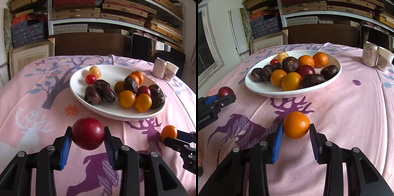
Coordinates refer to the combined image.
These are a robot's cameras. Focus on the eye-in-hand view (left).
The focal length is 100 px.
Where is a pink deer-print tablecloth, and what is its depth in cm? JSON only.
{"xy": [23, 95], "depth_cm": 24.4}
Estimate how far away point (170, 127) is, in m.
0.13
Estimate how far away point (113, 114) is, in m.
0.15
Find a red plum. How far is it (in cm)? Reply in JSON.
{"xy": [88, 133], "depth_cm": 9.6}
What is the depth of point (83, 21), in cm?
80.5
